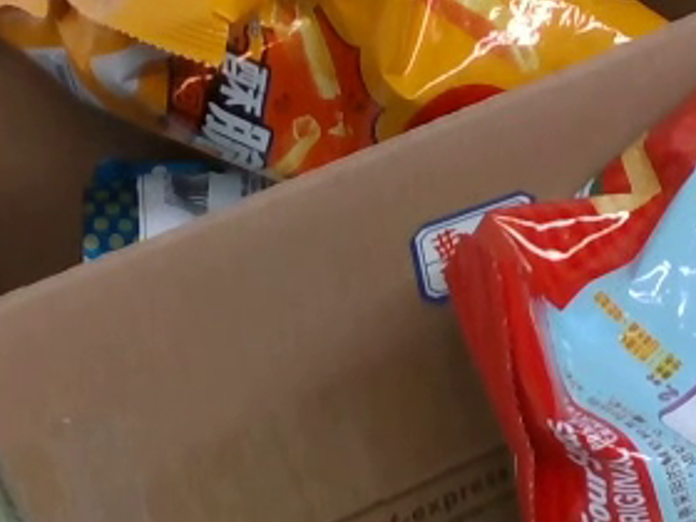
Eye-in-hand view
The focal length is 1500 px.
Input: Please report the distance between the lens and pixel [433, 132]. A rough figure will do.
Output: Roughly 38 cm.
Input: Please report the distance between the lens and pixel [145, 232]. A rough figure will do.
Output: Roughly 53 cm.
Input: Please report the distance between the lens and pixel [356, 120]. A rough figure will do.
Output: Roughly 50 cm.
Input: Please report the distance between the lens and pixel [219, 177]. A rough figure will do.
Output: Roughly 54 cm.
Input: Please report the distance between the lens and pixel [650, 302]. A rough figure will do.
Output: Roughly 37 cm.
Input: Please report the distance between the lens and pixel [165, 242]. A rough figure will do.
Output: Roughly 37 cm.
